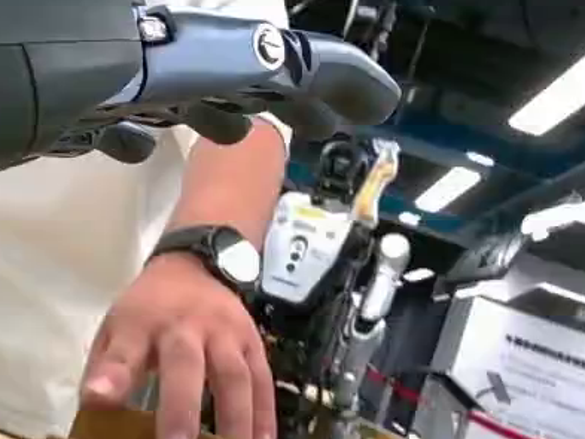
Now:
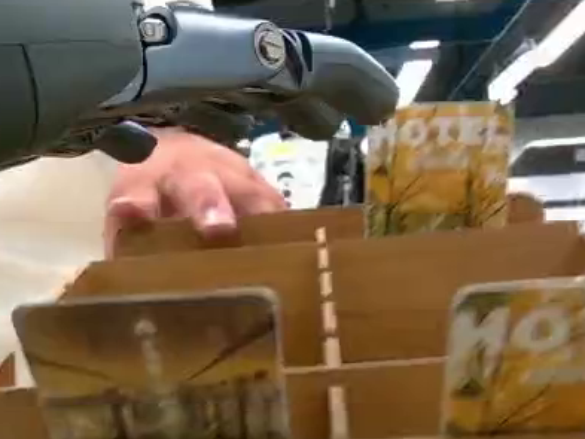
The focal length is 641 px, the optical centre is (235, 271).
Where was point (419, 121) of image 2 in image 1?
out of view
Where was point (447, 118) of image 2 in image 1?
out of view
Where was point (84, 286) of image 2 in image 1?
out of view
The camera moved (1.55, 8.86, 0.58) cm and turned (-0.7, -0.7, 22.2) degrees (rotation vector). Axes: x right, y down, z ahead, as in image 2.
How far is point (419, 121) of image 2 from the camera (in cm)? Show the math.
Same point in image 1: out of view, so can't triangulate
Depth ~ 22.2 cm
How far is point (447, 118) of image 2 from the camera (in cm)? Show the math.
Same point in image 1: out of view, so can't triangulate
Depth ~ 22.0 cm
